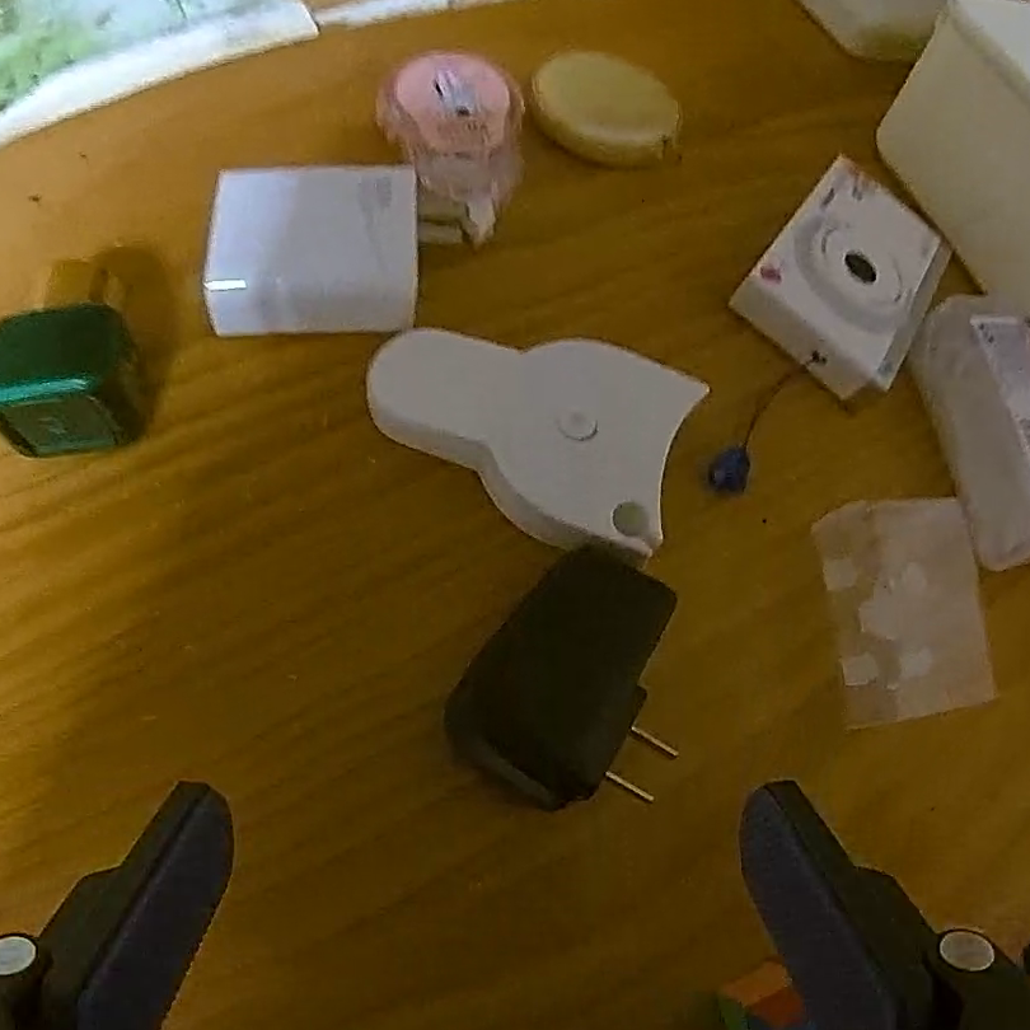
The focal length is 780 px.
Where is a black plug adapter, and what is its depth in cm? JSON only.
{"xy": [558, 677], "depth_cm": 17.1}
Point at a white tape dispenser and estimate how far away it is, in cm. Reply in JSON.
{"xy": [542, 422], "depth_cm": 18.9}
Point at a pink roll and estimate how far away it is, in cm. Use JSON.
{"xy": [453, 116], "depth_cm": 21.4}
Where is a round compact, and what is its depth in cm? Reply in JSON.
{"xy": [604, 106], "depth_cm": 22.7}
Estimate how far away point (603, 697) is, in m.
0.170
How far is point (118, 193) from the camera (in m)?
0.211
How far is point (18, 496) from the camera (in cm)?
18.5
